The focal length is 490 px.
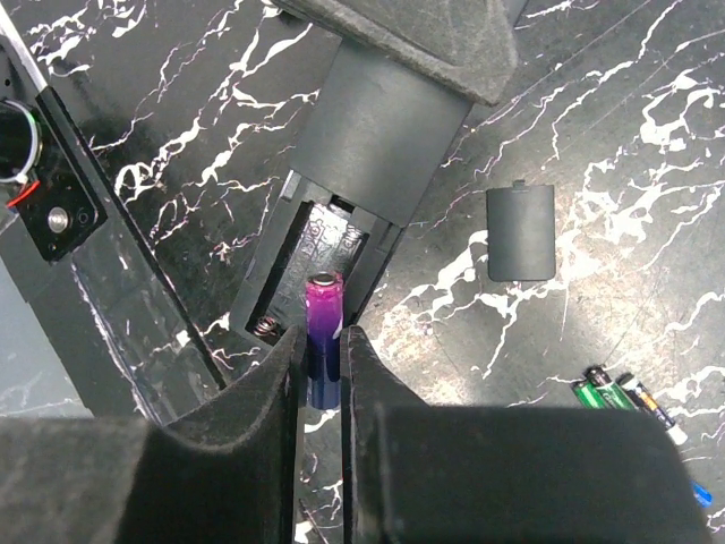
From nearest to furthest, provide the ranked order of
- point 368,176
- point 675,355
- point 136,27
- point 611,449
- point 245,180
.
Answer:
point 611,449, point 368,176, point 675,355, point 245,180, point 136,27

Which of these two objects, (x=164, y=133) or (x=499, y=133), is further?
(x=164, y=133)

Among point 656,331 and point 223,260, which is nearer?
point 656,331

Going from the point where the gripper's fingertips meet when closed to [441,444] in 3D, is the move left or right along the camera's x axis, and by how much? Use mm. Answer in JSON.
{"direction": "right", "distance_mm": 17}

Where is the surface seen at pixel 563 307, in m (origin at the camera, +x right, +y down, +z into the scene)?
(0.118, 0.021, 0.292)

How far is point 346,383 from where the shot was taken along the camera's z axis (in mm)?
101

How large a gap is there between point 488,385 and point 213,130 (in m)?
0.259

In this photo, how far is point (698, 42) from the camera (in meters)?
0.270

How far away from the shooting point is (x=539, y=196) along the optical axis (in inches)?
11.37

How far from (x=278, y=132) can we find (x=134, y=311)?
18.0cm

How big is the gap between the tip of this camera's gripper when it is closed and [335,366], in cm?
1.2

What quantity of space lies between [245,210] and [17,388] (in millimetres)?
269

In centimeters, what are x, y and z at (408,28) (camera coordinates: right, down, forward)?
(1.0, -5.6, 11.4)

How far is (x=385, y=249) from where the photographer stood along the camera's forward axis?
13.9 centimetres

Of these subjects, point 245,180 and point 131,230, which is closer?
point 245,180

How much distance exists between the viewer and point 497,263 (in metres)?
0.297

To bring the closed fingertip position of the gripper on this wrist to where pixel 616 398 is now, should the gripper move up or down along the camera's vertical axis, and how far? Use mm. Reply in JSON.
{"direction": "down", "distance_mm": 52}

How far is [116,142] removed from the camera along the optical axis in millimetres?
379

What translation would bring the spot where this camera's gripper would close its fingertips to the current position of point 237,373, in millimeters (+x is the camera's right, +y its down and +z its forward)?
(-79, 54, 204)

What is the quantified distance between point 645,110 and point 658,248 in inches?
3.06

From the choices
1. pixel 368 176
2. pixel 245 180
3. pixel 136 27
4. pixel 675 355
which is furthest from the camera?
pixel 136 27

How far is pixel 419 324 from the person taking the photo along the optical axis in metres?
0.316

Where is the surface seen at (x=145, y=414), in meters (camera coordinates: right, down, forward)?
(-0.169, 0.111, 0.375)

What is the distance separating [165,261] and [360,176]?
28.1cm

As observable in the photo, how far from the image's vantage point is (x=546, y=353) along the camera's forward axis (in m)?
0.295

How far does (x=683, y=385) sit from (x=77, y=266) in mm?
435

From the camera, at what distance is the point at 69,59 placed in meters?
0.390
